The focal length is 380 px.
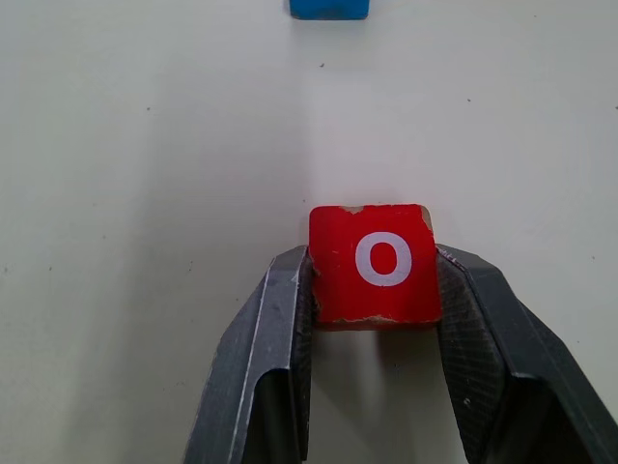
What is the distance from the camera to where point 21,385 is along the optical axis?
0.098 meters

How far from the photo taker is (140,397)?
0.096 meters

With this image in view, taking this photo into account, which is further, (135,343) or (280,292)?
(135,343)

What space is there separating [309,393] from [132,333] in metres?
0.054

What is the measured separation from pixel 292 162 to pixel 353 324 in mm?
57

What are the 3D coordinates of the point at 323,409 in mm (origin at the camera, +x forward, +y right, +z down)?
(94, 5, 44)

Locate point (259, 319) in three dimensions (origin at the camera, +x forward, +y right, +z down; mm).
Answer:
(69, -8, 16)

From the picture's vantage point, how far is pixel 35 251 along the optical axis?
112 mm

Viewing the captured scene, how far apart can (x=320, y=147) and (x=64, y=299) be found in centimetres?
8.9

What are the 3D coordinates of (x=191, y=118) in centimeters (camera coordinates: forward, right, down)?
(13.0, -3.9, -3.9)

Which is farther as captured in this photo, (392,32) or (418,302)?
(392,32)

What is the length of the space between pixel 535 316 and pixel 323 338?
52mm

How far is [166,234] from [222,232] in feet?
0.055

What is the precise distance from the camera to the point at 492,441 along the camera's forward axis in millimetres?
65

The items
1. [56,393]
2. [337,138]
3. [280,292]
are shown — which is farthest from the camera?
[337,138]

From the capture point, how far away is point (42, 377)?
0.098 m

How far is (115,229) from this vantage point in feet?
0.377

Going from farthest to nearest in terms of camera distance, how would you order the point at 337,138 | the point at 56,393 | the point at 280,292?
the point at 337,138 > the point at 56,393 > the point at 280,292

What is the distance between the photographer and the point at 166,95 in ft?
0.439

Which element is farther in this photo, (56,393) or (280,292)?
(56,393)

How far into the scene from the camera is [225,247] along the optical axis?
4.44 inches

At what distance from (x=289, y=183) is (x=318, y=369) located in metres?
0.056

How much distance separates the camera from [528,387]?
0.193 ft
